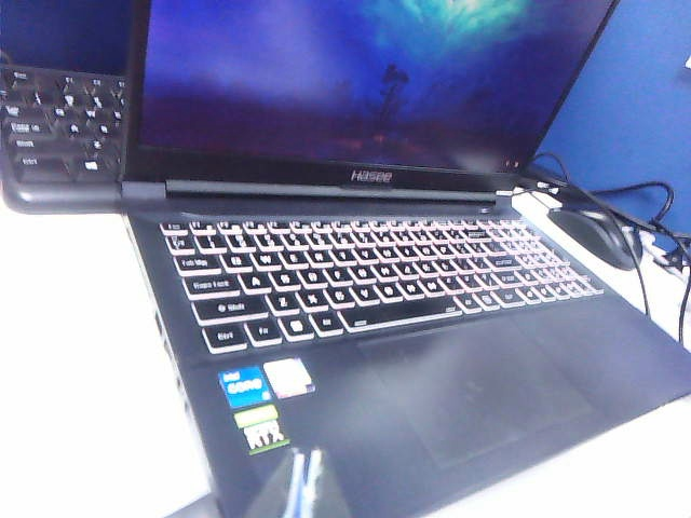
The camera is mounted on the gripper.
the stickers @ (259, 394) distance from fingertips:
12.6 cm
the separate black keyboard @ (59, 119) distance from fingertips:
33.3 cm
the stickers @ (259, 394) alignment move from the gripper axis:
3.3 cm to the left / 7.7 cm down
